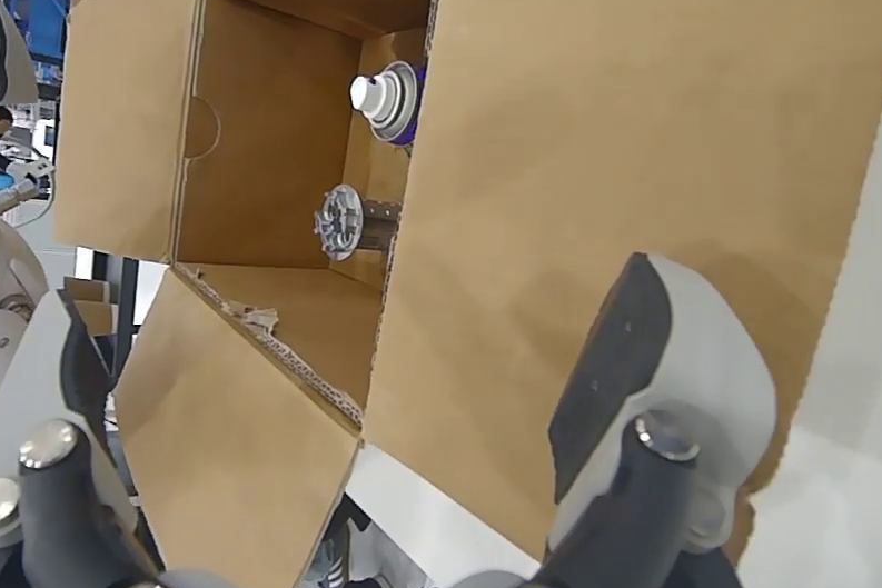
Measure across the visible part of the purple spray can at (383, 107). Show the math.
True size ≈ 4.1 cm
Edge pixels: (377, 138), (393, 63)
Size in pixels = √((393 - 377)² + (138 - 63)²) = 77 px
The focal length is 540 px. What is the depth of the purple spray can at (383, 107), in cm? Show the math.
Depth = focal length · true size / size in pixels = 540 · 4.1 / 77 = 28.8 cm
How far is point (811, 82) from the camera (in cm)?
10.3
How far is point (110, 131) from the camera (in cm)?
44.7
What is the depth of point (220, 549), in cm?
24.3
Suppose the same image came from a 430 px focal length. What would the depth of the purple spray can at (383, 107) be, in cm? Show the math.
Depth = focal length · true size / size in pixels = 430 · 4.1 / 77 = 22.9 cm
